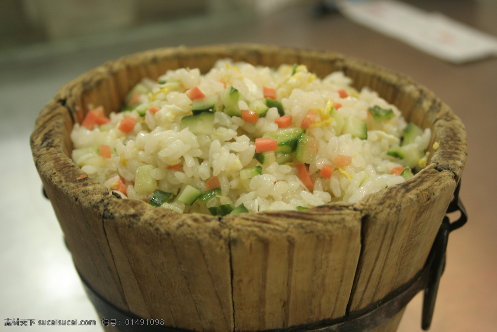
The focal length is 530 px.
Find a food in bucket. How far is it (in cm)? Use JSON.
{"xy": [249, 141], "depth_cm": 22.8}
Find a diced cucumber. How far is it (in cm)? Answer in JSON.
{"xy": [285, 138], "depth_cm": 22.4}
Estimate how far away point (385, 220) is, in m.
0.181
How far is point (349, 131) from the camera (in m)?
0.241
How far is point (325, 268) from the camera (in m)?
0.186
